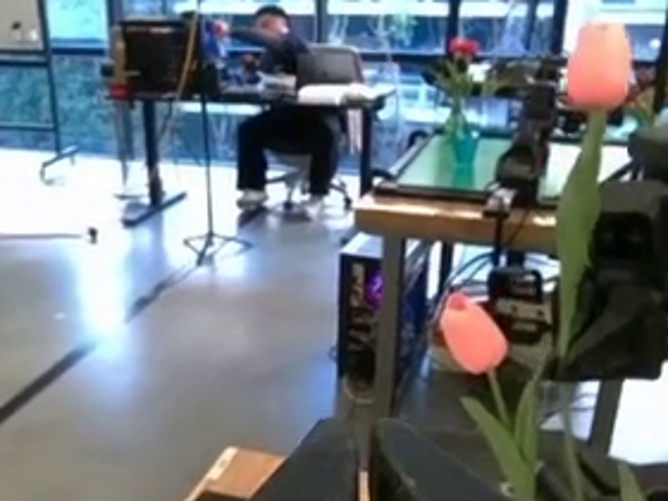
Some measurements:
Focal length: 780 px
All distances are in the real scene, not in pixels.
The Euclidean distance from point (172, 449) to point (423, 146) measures 4.1 feet.
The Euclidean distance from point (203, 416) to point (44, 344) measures 2.9 feet.
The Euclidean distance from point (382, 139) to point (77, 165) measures 7.3 feet.
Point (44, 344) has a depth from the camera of 9.9 feet.
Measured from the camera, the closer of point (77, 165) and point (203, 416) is point (203, 416).
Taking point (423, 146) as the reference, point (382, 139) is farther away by 6.8 feet.
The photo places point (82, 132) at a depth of 17.6 feet.
